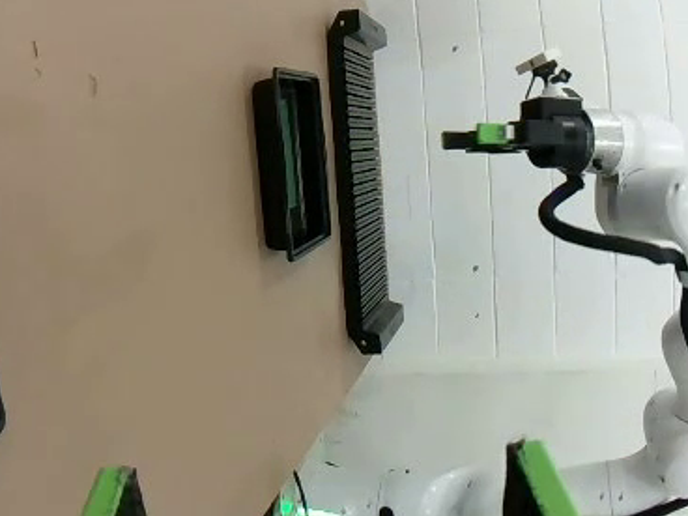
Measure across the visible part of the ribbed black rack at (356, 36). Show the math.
True size ≈ 46.8 cm
Opposite edges: (354, 10), (375, 351)
Apparent size = √((375 - 354)² + (351 - 10)²) = 342 px
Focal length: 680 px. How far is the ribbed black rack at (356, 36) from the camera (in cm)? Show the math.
Depth = focal length × true size / apparent size = 680 × 46.8 / 342 = 93.1 cm
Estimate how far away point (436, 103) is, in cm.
202.6
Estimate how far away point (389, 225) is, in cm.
213.5
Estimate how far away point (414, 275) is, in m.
2.148
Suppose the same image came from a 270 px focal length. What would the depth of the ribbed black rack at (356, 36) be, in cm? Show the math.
Depth = focal length × true size / apparent size = 270 × 46.8 / 342 = 36.9 cm
